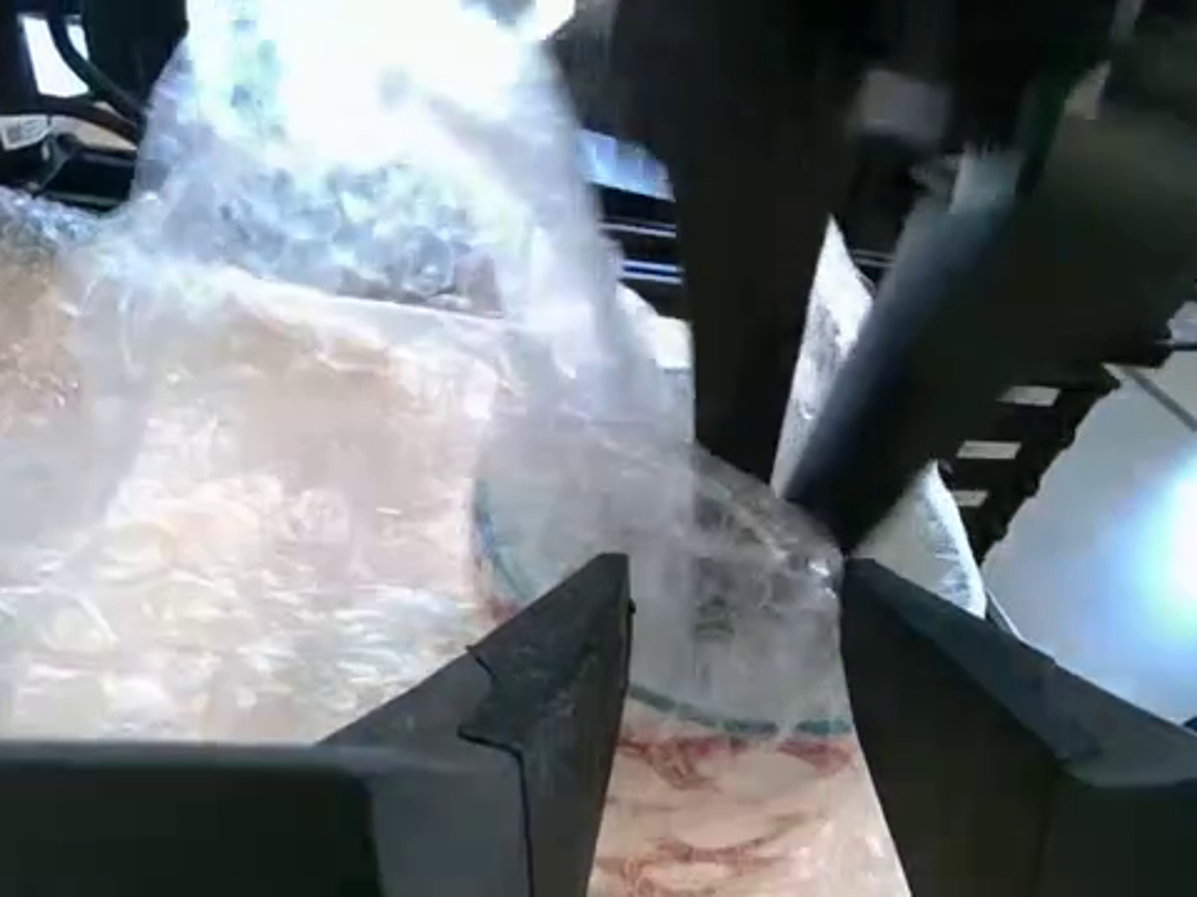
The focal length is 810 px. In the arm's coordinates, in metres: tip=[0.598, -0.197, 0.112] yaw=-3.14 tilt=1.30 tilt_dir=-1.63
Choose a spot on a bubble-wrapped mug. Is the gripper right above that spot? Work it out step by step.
Bubble-wrapped mug: pixel (682, 586)
Going straight down, the gripper lands at: (724, 630)
Error right in the picture: about -0.006 m
Error up in the picture: about 0.007 m
Picture right, in the arm's axes = (cos(yaw), sin(yaw)) = (cos(-3.14), sin(-3.14)) = (-1.000, -0.002)
Picture up, in the arm's axes = (-sin(yaw), cos(yaw)) = (0.002, -1.000)
Move = error right * picture right + error up * picture up = -0.006 * (-1.000, -0.002) + 0.007 * (0.002, -1.000) = (0.006, -0.007) m
Target = tip + move = (0.598, -0.197) + (0.006, -0.007) = (0.604, -0.204) m
Length of the move = sqrt(0.006^2 + (-0.007)^2) = 0.009 m
Lined up (within 0.02 m)? 0.009 < 0.02, so yes
